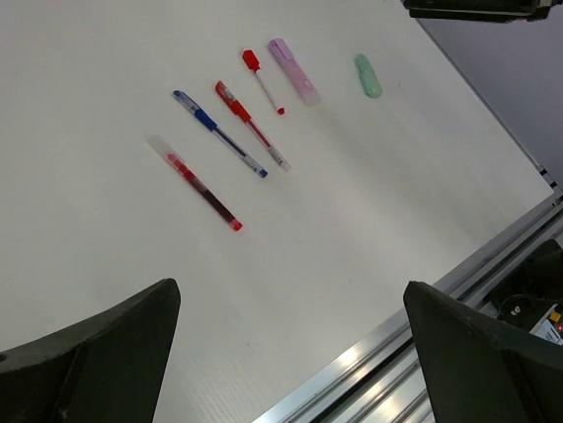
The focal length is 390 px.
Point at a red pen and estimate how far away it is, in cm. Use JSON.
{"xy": [225, 94], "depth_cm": 48.8}
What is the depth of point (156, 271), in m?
0.368
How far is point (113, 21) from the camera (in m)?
0.475
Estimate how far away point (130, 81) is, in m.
0.448
